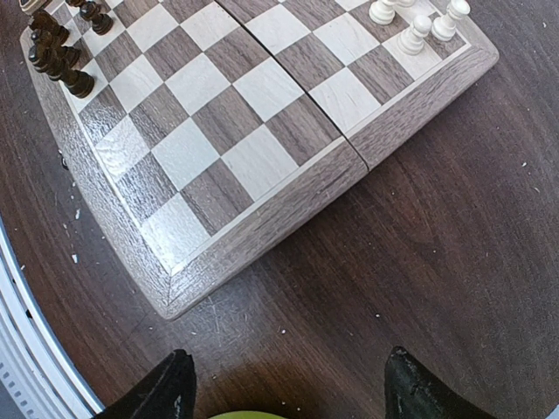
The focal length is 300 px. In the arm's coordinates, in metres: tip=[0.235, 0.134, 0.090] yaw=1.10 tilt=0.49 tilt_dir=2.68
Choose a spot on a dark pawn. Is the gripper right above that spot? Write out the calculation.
Dark pawn: at (80, 83)
Spot straight below the gripper: (288, 307)
Gap right in the picture ≈ -0.130 m
Gap up in the picture ≈ 0.140 m
Picture right, in the arm's axes = (cos(yaw), sin(yaw)) = (cos(1.10), sin(1.10)) = (0.454, 0.891)
Picture up, in the arm's axes = (-sin(yaw), cos(yaw)) = (-0.891, 0.454)
Move = gap right × picture right + gap up × picture up = -0.130 × (0.454, 0.891) + 0.140 × (-0.891, 0.454) = (-0.184, -0.052) m
New position = tip + move = (0.235, 0.134) + (-0.184, -0.052) = (0.051, 0.082) m
Distance to move = √((-0.184)² + (-0.052)²) = 0.191 m
Lined up (within 0.02 m)? 0.191 ≥ 0.02, so no
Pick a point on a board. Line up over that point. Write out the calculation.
Board: at (231, 115)
Spot straight below the gripper: (288, 307)
Gap right in the picture ≈ -0.029 m
Gap up in the picture ≈ 0.110 m
Picture right, in the arm's axes = (cos(yaw), sin(yaw)) = (cos(1.10), sin(1.10)) = (0.454, 0.891)
Picture up, in the arm's axes = (-sin(yaw), cos(yaw)) = (-0.891, 0.454)
Move = gap right × picture right + gap up × picture up = -0.029 × (0.454, 0.891) + 0.110 × (-0.891, 0.454) = (-0.111, 0.024) m
New position = tip + move = (0.235, 0.134) + (-0.111, 0.024) = (0.124, 0.158) m
Distance to move = √((-0.111)² + 0.024²) = 0.114 m
Lined up already (within 0.02 m)? 0.114 ≥ 0.02, so no
